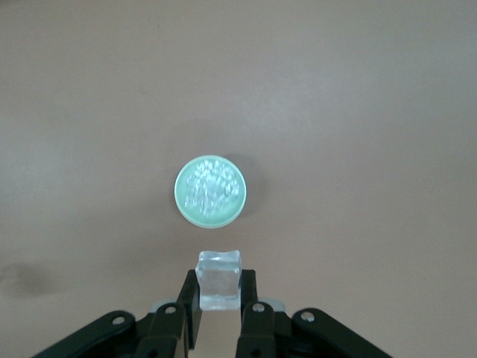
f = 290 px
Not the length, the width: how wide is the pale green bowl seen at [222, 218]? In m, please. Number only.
0.135
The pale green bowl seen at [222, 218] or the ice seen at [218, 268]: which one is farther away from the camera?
pale green bowl
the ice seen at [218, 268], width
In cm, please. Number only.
2.1
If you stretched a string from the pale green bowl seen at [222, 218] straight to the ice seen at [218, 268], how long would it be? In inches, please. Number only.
16.5
